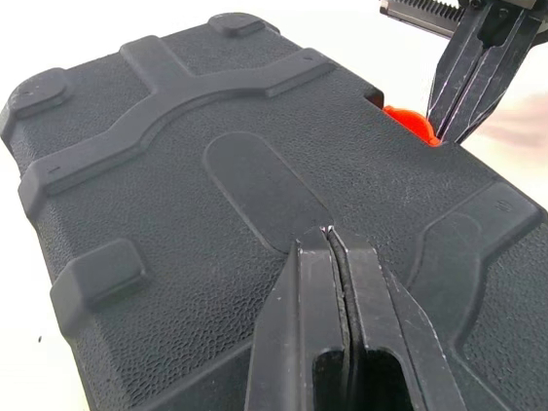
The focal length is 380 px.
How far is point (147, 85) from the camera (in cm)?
16.0
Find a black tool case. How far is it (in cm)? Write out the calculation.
Pixel: (177, 156)
Opposite edges: (39, 239), (547, 218)
Apparent span = sqrt((547 - 39)**2 + (239 - 218)**2) = 508 px
Physical span ~ 17.0 cm
Distance from the camera = focal length * physical span / apparent span = 380 * 17.0 / 508 = 12.7 cm
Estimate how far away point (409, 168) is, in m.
0.14
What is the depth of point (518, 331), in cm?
10.4
